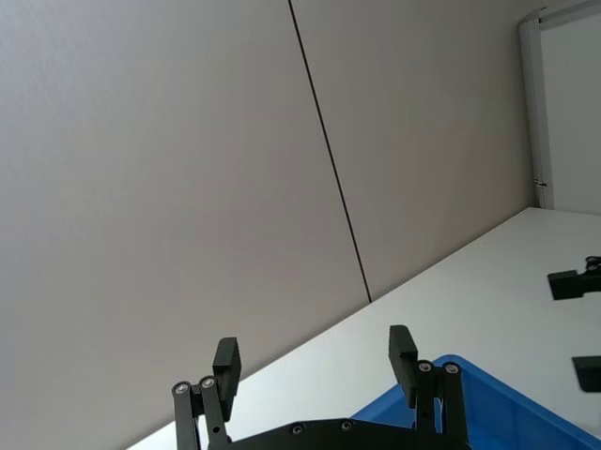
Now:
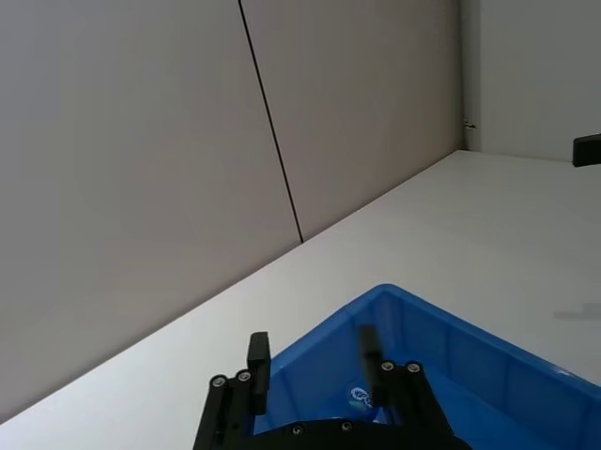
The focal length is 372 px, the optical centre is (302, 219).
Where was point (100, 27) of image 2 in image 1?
[205, 130]
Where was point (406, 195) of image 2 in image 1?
[474, 255]
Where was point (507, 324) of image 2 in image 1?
[584, 403]
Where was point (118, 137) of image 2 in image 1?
[215, 214]
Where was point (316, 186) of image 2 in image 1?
[384, 248]
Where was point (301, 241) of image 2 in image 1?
[370, 301]
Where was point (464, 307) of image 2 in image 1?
[535, 379]
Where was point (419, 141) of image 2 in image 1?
[486, 200]
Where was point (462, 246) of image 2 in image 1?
[533, 313]
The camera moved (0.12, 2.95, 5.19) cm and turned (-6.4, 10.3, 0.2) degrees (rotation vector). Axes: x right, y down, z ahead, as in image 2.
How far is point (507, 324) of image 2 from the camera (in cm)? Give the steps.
Same point in image 1: (584, 403)
Lens distortion: small
Without the rotation = (584, 403) rotated by (6.4, -10.3, -0.2) degrees = (482, 337)
Disparity in x = 482 - 507 = -25 px
Pixels from centre = 482 - 302 = 180 px
Depth = (focal length * move right - pixels from centre * move ahead) / disparity = (372 * 0.12 - 180 * 5.19) / (-25) = (44.64 - 934.2) / (-25) = -889.56 / (-25) = 35.6 cm
